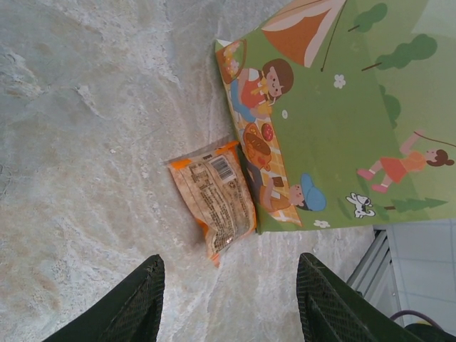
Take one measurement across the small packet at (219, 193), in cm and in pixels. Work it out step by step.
Real span ≈ 8.1 cm
Edges: (203, 154), (238, 238)
Span in pixels = √((238 − 203)² + (238 − 154)²) = 91 px
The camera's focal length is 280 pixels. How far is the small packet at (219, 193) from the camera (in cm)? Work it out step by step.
Depth = focal length × real span / span in pixels = 280 × 8.1 / 91 = 24.9 cm
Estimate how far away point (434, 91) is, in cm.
14.2
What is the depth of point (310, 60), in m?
0.187
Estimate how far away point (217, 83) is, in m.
0.282
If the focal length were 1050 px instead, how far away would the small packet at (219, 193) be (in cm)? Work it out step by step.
Depth = focal length × real span / span in pixels = 1050 × 8.1 / 91 = 93.5 cm
